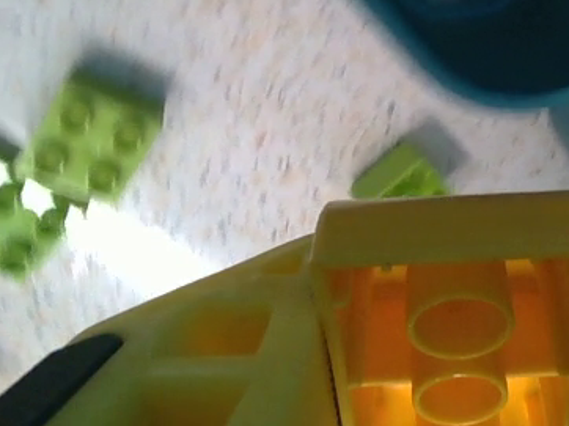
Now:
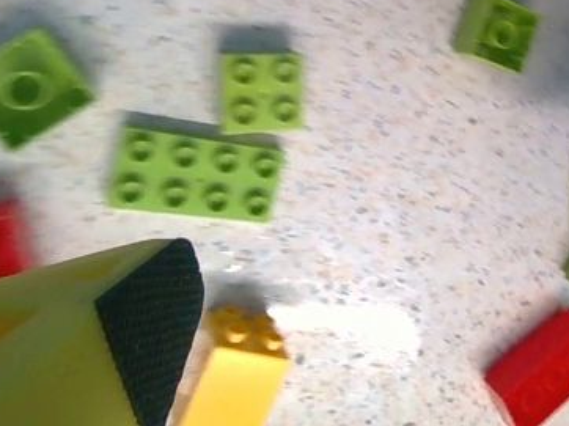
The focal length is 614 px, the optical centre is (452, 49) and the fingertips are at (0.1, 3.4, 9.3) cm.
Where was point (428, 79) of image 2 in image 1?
[307, 204]
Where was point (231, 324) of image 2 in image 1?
out of view
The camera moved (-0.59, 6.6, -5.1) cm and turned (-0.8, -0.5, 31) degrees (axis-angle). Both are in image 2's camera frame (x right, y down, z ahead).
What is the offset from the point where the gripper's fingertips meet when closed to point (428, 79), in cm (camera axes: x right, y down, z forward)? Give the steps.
Match in image 1: (307, 204)
Lens distortion: small
Without the rotation = (307, 204) rotated by (0.8, 0.5, -31) degrees = (411, 246)
Parallax in y = 246 - 79 = 167 px
Pixels from centre = 246 - 49 = 197 px
Depth = (focal length * move down - pixels from centre * move ahead) / parallax = (614 * 6.6 - 197 * (-5.1)) / 167 = (4052.4 - (-1004.7)) / 167 = 5057.1 / 167 = 30.3 cm
Right of the camera = (x - centre x) * depth / focal length = (428 - 452) * 30.3 / 614 = -1.2 cm
Down from the camera = (y - centre y) * depth / focal length = (79 - 49) * 30.3 / 614 = 1.5 cm
From the fingertips = (right, down, depth) - fingertips = (-1.2, 1.5, 30.3) - (0.1, 3.4, 9.3) = (-1.3, -1.9, 21.0) cm
Between the fingers? no
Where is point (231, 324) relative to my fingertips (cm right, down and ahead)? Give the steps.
Match in image 1: out of view, so can't triangulate
Depth by eye ≈ 24.6 cm
Right of the camera = (x - centre x) * depth / focal length = (231 - 452) * 24.6 / 614 = -8.9 cm
Down from the camera = (y - centre y) * depth / focal length = (324 - 49) * 24.6 / 614 = 11.0 cm
From the fingertips = (right, down, depth) - fingertips = (-8.9, 11.0, 24.6) - (0.1, 3.4, 9.3) = (-9.0, 7.6, 15.3) cm
Between the fingers? no
